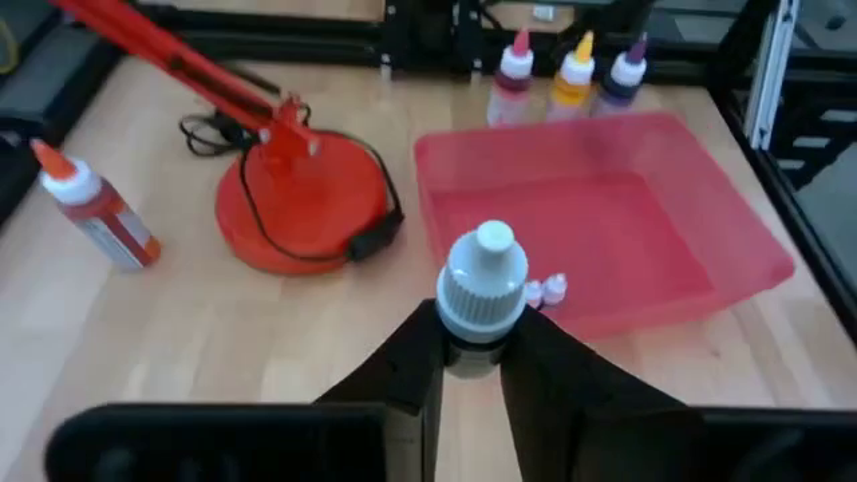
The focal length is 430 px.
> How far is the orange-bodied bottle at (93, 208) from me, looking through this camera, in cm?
29 cm
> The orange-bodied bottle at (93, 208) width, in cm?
3 cm
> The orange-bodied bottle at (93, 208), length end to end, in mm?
117 mm
